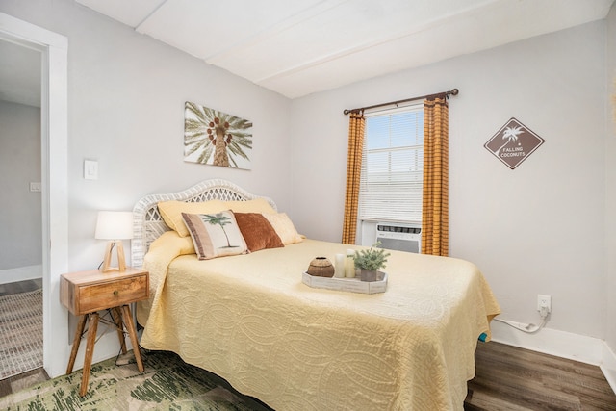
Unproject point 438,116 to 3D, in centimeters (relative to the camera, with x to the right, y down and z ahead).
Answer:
(123, -84, 285)

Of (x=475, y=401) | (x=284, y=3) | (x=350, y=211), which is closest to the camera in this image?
(x=475, y=401)

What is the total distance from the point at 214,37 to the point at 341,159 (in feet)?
6.01

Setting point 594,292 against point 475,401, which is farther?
point 594,292

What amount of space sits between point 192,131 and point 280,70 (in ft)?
3.76

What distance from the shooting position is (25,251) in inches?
172

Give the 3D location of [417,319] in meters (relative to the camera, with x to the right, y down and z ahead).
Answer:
(0.42, 0.44, 1.17)

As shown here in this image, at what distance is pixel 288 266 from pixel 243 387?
74cm

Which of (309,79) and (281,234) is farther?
(309,79)

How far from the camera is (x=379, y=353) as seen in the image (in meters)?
1.14

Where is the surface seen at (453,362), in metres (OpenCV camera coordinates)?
(0.59, 0.63, 1.22)

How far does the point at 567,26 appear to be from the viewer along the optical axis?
2361 millimetres

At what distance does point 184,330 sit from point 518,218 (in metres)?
2.75

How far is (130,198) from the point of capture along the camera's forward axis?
2420 millimetres

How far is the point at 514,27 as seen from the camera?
2377 millimetres

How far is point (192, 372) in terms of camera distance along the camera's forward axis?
2.06 meters

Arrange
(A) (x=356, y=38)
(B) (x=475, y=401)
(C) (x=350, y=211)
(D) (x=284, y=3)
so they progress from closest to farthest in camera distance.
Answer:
1. (B) (x=475, y=401)
2. (D) (x=284, y=3)
3. (A) (x=356, y=38)
4. (C) (x=350, y=211)

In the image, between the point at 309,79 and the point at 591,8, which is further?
the point at 309,79

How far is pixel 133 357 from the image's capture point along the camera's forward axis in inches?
88.9

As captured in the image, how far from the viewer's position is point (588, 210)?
2.32 metres

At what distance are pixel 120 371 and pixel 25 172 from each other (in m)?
3.97

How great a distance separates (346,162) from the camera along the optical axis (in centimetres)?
355

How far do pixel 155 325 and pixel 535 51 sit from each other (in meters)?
3.64
